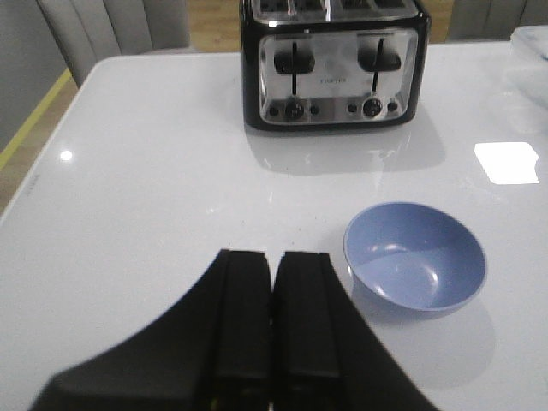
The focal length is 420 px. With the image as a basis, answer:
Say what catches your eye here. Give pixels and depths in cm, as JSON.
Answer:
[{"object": "blue bowl", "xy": [415, 255], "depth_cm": 46.7}]

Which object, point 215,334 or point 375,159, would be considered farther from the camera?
point 375,159

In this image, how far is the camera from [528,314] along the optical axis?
42.1 centimetres

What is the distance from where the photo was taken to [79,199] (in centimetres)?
56.5

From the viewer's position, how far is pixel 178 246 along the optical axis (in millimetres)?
498

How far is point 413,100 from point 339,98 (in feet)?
0.36

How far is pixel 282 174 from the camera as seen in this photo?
0.59 metres

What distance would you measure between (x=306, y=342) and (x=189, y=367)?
23 mm

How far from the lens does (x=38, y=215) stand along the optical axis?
0.55 m

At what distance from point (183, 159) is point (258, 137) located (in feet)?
0.39

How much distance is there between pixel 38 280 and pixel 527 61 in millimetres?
821

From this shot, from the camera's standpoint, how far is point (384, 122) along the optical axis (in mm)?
634

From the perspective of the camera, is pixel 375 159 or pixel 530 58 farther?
pixel 530 58

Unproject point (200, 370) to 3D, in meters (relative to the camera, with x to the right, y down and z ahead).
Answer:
(-0.011, 0.028, 0.065)

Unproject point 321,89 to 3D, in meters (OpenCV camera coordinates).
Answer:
(0.067, -0.140, 0.605)

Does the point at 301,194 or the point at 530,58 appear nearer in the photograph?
the point at 301,194

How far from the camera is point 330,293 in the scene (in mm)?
96

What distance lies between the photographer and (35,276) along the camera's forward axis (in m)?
0.47
